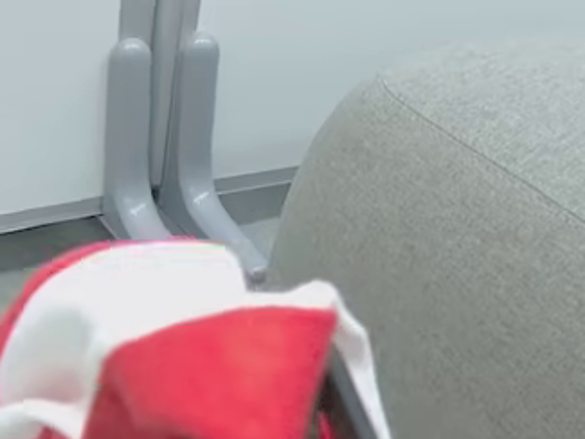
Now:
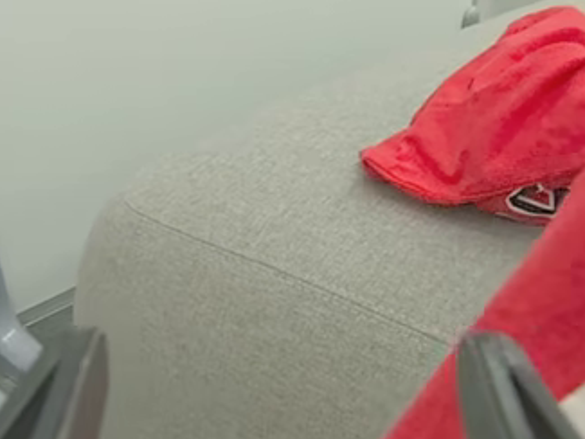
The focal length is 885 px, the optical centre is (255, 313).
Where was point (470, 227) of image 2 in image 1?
out of view
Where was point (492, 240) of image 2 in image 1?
out of view
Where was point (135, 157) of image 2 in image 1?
[369, 57]
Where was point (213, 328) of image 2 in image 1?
[452, 236]
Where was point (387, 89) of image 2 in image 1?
out of view
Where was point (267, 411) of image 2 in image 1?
[488, 336]
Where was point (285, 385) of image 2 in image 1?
[518, 315]
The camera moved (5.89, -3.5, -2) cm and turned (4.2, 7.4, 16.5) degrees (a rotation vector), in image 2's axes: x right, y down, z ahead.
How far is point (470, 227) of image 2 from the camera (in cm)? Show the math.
Match in image 1: out of view, so can't triangulate
Depth: about 48.0 cm
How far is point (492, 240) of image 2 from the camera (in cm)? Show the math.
Match in image 1: out of view, so can't triangulate
Depth: about 47.1 cm
